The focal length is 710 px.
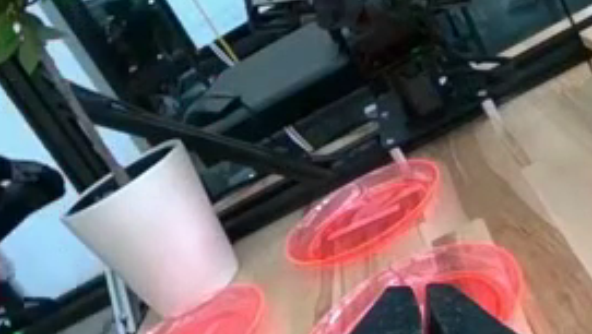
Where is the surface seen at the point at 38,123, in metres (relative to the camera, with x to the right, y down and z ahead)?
(-0.260, -0.044, 0.744)

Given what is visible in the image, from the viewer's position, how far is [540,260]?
444 millimetres

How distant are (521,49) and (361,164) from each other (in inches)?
9.45

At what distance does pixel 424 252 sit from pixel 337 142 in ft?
1.33

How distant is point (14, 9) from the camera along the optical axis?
2.094 feet

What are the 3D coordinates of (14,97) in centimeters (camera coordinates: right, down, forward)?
(-28.1, -6.9, 73.6)

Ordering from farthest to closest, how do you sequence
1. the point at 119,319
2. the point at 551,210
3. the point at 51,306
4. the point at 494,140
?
1. the point at 51,306
2. the point at 119,319
3. the point at 494,140
4. the point at 551,210

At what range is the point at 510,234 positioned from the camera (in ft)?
1.62

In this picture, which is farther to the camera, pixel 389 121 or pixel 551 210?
pixel 389 121

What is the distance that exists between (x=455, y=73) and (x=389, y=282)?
329mm

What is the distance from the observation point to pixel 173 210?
0.66 m

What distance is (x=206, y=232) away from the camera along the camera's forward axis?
692mm

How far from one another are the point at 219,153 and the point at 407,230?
0.863ft

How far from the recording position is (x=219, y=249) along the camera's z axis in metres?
0.70

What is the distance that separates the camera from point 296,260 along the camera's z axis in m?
0.66

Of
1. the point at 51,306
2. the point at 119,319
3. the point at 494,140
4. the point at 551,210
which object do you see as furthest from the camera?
the point at 51,306

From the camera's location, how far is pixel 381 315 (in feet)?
0.29

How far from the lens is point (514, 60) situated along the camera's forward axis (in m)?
0.79

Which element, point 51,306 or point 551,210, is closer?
point 551,210

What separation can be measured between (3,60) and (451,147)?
43.8 cm

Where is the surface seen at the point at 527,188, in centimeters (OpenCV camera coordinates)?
(18.3, 1.7, 54.4)

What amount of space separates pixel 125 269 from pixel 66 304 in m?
0.24
